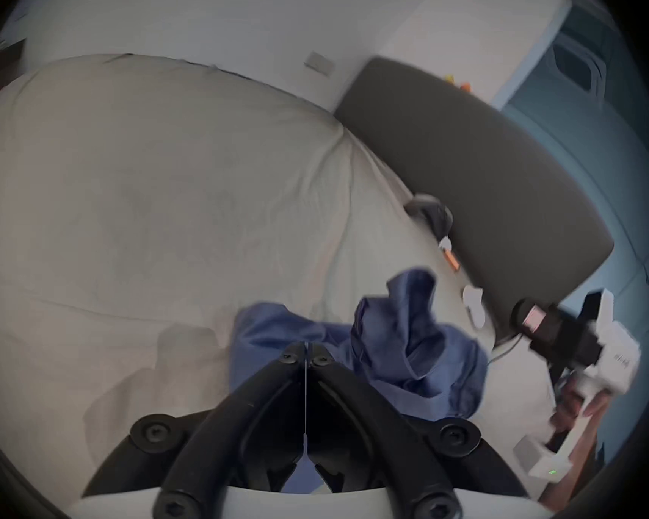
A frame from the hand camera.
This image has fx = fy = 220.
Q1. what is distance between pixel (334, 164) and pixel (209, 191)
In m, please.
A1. Around 0.352 m, point to point.

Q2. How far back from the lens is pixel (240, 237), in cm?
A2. The depth is 23.0 cm.

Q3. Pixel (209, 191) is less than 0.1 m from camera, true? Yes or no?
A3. no

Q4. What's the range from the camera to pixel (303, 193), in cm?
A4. 35.1 cm or so.

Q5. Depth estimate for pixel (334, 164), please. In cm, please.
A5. I'd estimate 50.7 cm.

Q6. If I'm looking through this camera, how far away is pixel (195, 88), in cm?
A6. Its depth is about 40.8 cm.

